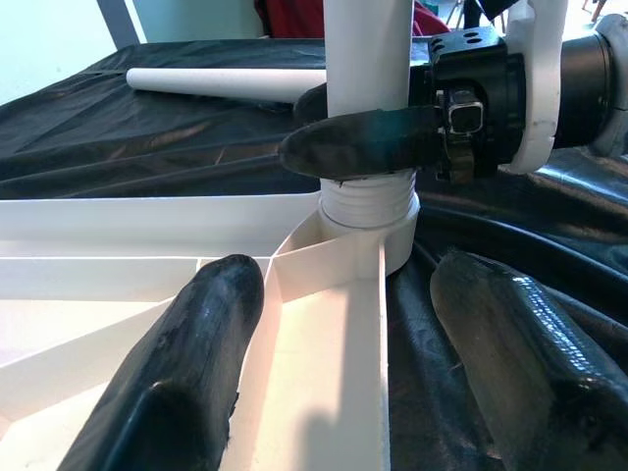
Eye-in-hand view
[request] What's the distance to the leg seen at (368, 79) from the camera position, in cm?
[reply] Its depth is about 16 centimetres.
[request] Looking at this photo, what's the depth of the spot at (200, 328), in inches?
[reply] 3 inches.
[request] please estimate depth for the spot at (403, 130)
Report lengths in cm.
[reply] I'd say 15 centimetres.
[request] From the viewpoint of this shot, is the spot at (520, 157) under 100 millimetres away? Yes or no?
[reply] No
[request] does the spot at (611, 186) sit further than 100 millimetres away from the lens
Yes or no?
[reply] Yes
